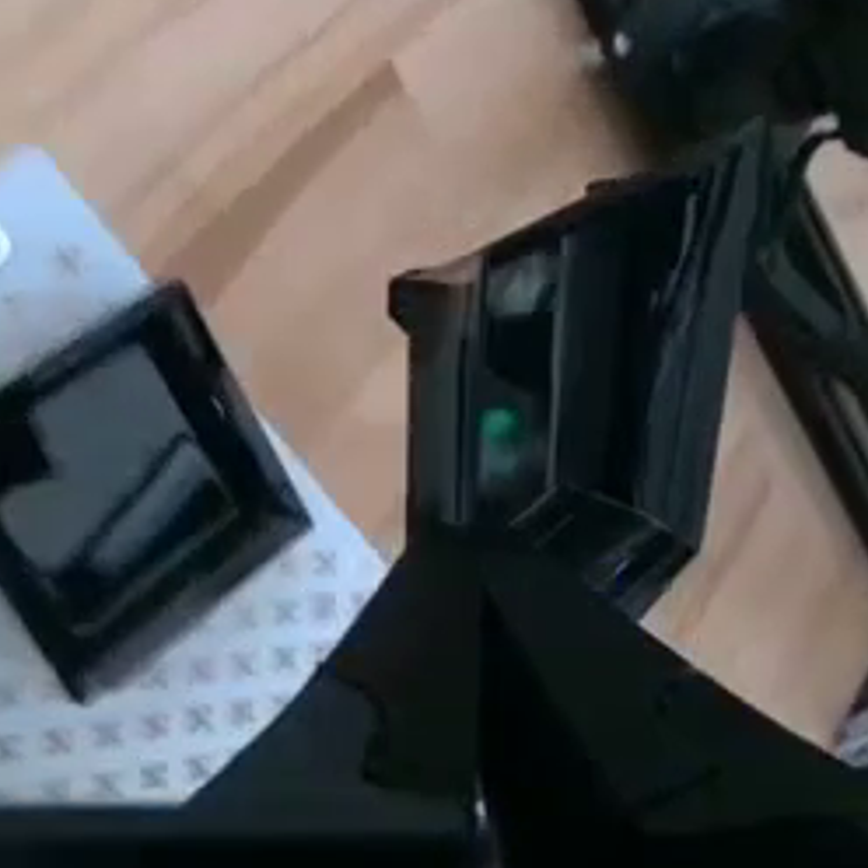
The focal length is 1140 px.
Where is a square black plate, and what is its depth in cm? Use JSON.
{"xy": [103, 470], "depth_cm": 22.8}
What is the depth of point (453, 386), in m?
0.113
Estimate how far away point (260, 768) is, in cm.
6.2
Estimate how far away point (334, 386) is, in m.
0.451
